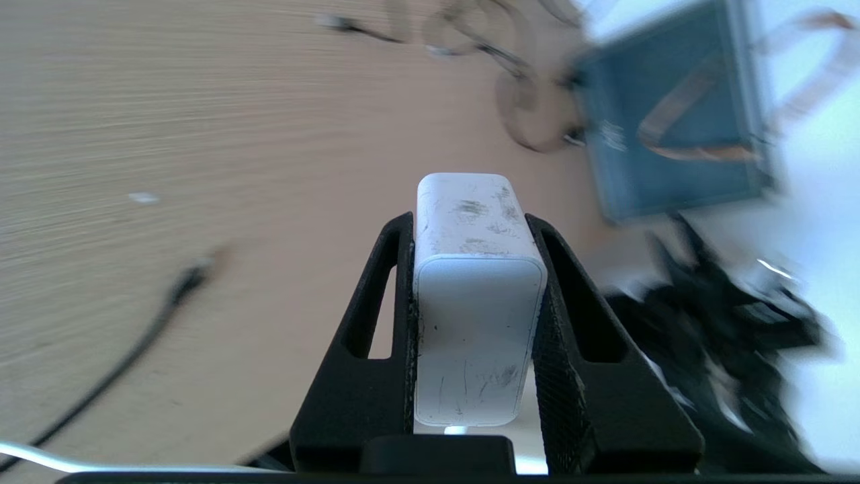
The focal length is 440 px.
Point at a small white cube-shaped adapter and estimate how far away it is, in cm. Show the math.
Position in the image: (478, 316)
Endpoints: (416, 300), (541, 300)
Size in the image = 541 − 416 = 125 px
Real size ≈ 2.9 cm
Depth = focal length × real size / size in the image = 440 × 2.9 / 125 = 10.2 cm
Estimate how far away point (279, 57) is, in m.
0.429
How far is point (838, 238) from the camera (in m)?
0.580
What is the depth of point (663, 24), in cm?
69.7
